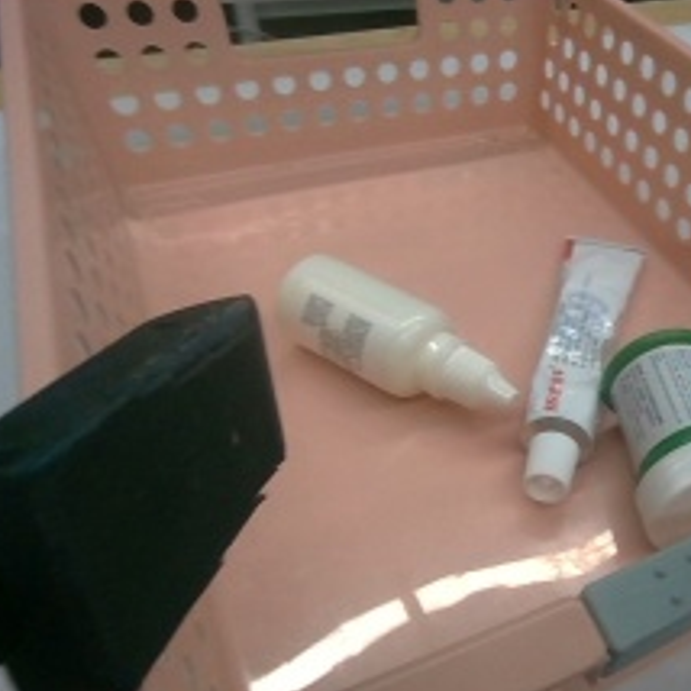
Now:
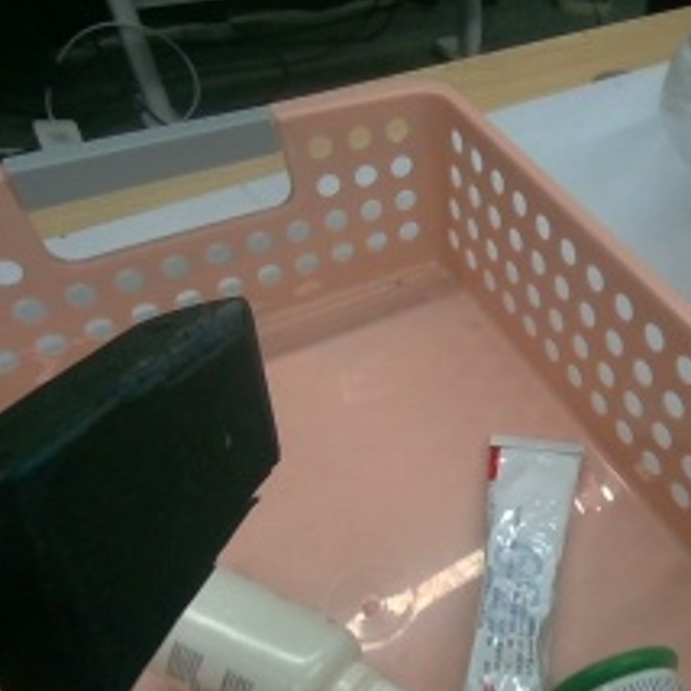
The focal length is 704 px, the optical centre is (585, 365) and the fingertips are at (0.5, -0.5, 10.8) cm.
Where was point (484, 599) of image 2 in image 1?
[556, 320]
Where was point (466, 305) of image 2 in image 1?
[550, 157]
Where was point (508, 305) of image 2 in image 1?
[590, 145]
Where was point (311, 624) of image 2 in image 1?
[414, 303]
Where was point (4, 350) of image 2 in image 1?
[186, 127]
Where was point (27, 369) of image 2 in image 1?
[198, 148]
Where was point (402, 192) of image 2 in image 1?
[505, 51]
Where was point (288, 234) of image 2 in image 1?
[411, 70]
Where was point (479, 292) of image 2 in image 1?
[563, 143]
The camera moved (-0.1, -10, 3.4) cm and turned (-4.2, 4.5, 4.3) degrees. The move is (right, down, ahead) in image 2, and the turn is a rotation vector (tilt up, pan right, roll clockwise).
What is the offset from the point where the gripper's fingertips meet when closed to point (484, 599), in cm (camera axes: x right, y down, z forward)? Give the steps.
Match in image 1: (556, 320)
Lens distortion: small
Without the rotation = (556, 320) rotated by (4.2, -4.5, -4.3) degrees = (495, 272)
Parallax in y = 272 − 599 = -327 px
Pixels from centre = 272 − 365 = -93 px
Depth = (focal length × move down − pixels from centre × move ahead) ÷ parallax = (704 × (-10) − (-93) × 3.4) ÷ (-327) = (-7040 − (-316.2)) ÷ (-327) = -6723.8 ÷ (-327) = 20.6 cm
Right of the camera = (x − centre x) × depth ÷ focal length = (484 − 585) × 20.6 ÷ 704 = -3.0 cm
Down from the camera = (y − centre y) × depth ÷ focal length = (599 − 365) × 20.6 ÷ 704 = 6.8 cm
From the fingertips = (right, down, depth) − fingertips = (-3.0, 6.8, 20.6) − (0.5, -0.5, 10.8) = (-3.5, 7.3, 9.8) cm
Between the fingers? no
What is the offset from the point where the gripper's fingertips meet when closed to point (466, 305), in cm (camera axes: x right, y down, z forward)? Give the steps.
Match in image 1: (550, 157)
Lens distortion: small
Without the rotation = (550, 157) rotated by (4.2, -4.5, -4.3) degrees = (475, 103)
Parallax in y = 103 − 305 = -202 px
Pixels from centre = 103 − 365 = -262 px
Depth = (focal length × move down − pixels from centre × move ahead) ÷ parallax = (704 × (-10) − (-262) × 3.4) ÷ (-202) = (-7040 − (-890.8)) ÷ (-202) = -6149.2 ÷ (-202) = 30.4 cm
Right of the camera = (x − centre x) × depth ÷ focal length = (466 − 585) × 30.4 ÷ 704 = -5.1 cm
Down from the camera = (y − centre y) × depth ÷ focal length = (305 − 365) × 30.4 ÷ 704 = -2.6 cm
From the fingertips = (right, down, depth) − fingertips = (-5.1, -2.6, 30.4) − (0.5, -0.5, 10.8) = (-5.6, -2.1, 19.6) cm
Between the fingers? no
